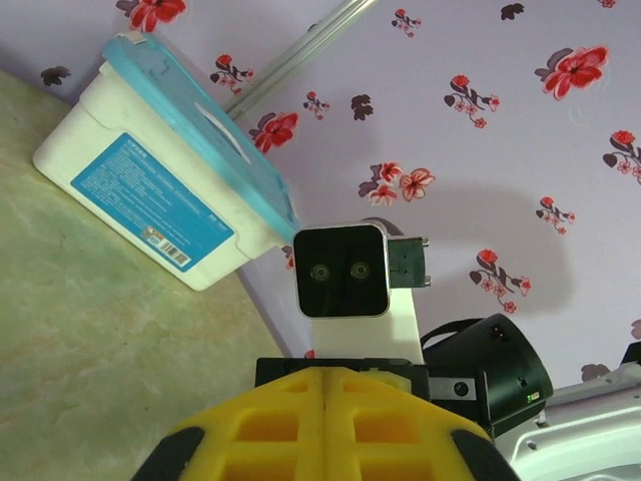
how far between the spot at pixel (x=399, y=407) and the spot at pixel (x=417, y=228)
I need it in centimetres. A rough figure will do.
70 centimetres.
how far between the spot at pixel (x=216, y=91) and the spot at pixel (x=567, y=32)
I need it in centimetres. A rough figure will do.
68 centimetres.
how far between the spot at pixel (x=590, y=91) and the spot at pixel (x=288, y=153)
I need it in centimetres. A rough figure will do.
58 centimetres.
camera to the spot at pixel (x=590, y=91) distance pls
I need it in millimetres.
697 millimetres.
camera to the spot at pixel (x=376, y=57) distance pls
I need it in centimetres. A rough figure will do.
82 centimetres.
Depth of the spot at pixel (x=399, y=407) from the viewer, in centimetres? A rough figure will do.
7 centimetres.
